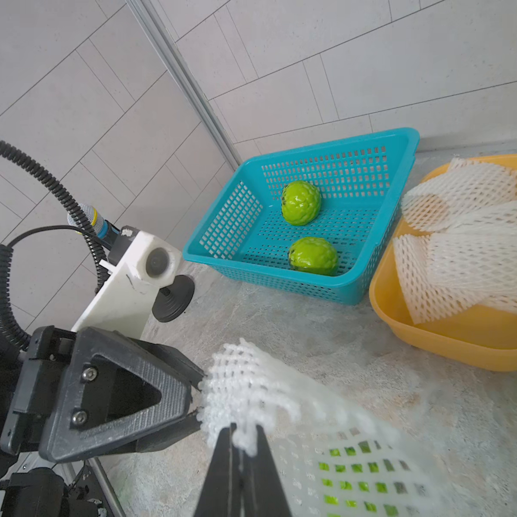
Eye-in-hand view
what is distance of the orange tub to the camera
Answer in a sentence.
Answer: It's 31.0 centimeters away.
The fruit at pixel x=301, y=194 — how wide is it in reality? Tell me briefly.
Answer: Close to 7.0 centimeters.
